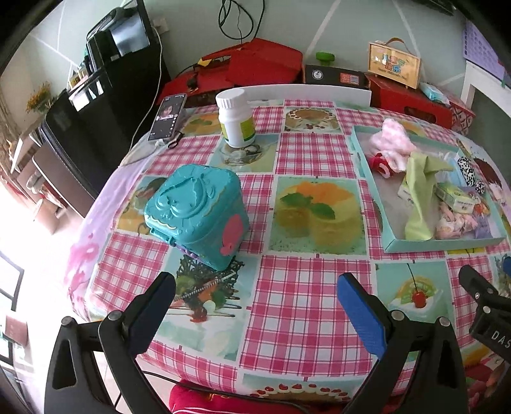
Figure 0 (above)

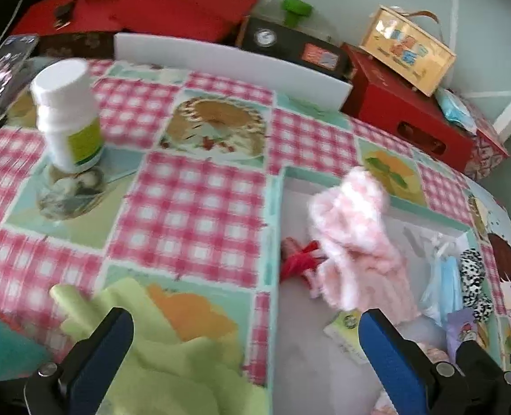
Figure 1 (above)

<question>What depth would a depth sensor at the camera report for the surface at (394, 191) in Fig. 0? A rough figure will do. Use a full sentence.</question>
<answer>Along the camera's viewing axis, the surface at (394, 191) in Fig. 0 is 23 cm out.</answer>
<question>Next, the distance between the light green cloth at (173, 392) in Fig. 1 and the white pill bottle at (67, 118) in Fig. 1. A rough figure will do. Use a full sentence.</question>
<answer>A string stretched from the light green cloth at (173, 392) in Fig. 1 to the white pill bottle at (67, 118) in Fig. 1 would measure 21 cm.</answer>
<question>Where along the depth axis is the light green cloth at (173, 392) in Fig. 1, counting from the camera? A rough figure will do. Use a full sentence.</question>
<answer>The light green cloth at (173, 392) in Fig. 1 appears at a camera distance of 13 cm.</answer>
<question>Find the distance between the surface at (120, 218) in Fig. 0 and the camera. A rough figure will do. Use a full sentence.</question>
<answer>The distance between the lens and the surface at (120, 218) in Fig. 0 is 27 cm.</answer>
